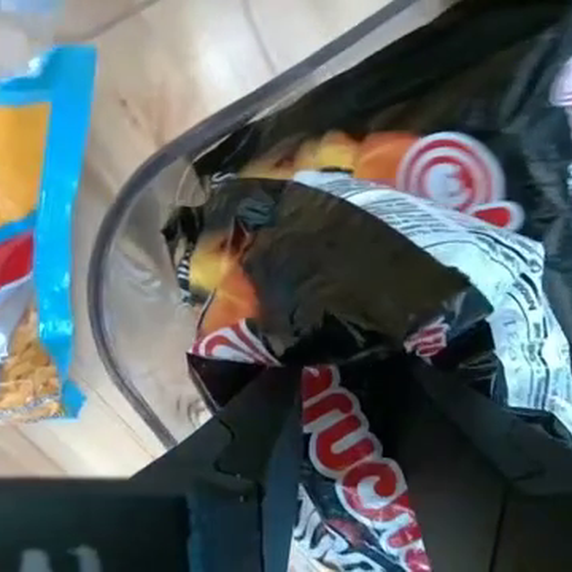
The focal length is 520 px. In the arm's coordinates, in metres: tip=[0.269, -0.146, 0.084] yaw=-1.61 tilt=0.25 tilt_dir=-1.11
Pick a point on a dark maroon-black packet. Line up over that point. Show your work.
Dark maroon-black packet: at (343, 272)
Where the gripper would land: (352, 378)
Error right in the image: about -0.004 m
Error up in the image: about 0.024 m
Image right, in the arm's axes = (cos(yaw), sin(yaw)) = (cos(-1.61), sin(-1.61)) = (-0.039, -0.999)
Image up, in the arm's axes = (-sin(yaw), cos(yaw)) = (0.999, -0.039)
Move = error right * image right + error up * image up = -0.004 * (-0.039, -0.999) + 0.024 * (0.999, -0.039) = (0.024, 0.003) m
Goal = tip + move = (0.269, -0.146) + (0.024, 0.003) = (0.293, -0.143) m
Distance to move = sqrt(0.024^2 + 0.003^2) = 0.024 m
Lined up before moving (within 0.02 m)? 0.024 >= 0.02, so no
